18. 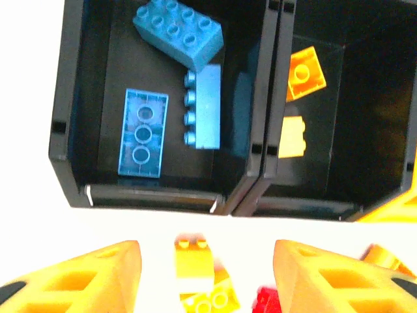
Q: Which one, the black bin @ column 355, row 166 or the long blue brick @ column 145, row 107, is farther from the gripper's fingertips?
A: the black bin
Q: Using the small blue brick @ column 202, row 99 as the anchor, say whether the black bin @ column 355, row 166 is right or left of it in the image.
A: right
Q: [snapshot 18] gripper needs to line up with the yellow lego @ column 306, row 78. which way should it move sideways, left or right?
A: right
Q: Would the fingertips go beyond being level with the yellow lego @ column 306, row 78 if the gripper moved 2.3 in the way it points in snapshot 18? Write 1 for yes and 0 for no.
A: 0
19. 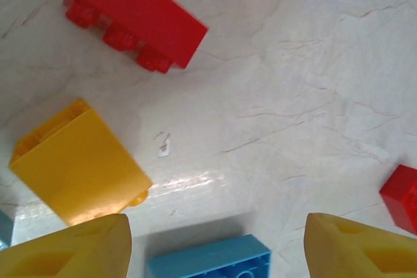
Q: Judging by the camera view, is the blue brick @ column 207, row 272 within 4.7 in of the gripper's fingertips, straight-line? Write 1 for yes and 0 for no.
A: 1
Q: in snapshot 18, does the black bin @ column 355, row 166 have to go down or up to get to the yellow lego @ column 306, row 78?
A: up
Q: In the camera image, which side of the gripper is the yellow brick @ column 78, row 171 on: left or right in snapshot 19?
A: left
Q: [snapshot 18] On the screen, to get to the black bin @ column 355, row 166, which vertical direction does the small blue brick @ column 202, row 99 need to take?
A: down
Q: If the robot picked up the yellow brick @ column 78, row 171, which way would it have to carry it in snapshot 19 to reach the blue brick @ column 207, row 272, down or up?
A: down
